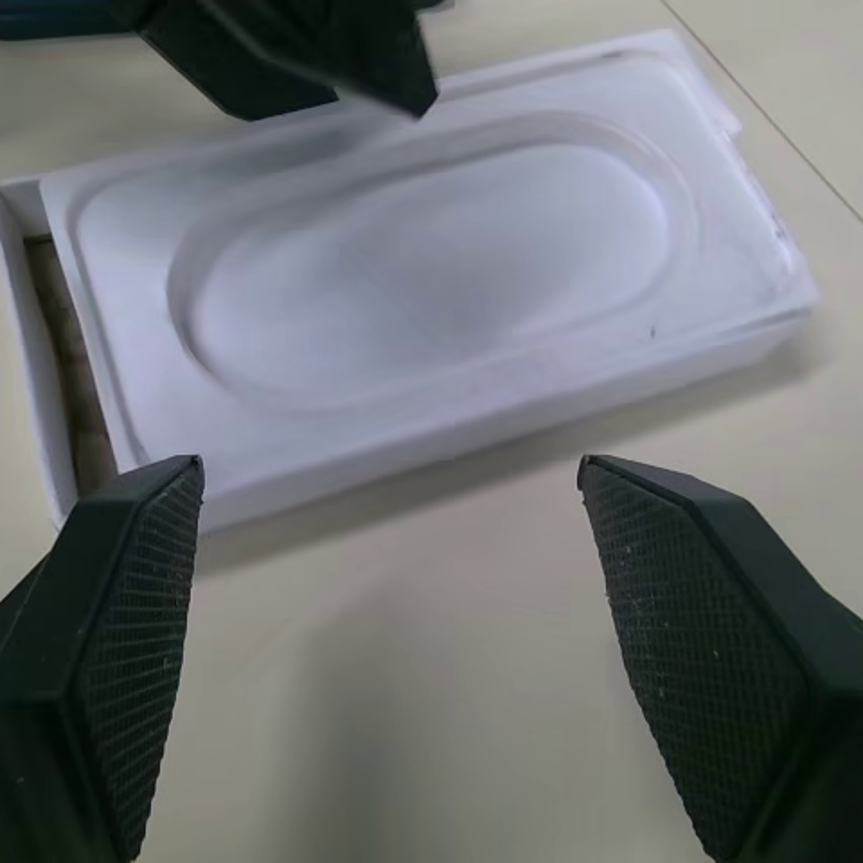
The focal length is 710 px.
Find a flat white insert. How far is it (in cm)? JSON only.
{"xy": [428, 270], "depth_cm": 17.1}
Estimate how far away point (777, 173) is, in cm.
22.7
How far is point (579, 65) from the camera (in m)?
0.187
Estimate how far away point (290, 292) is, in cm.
16.6
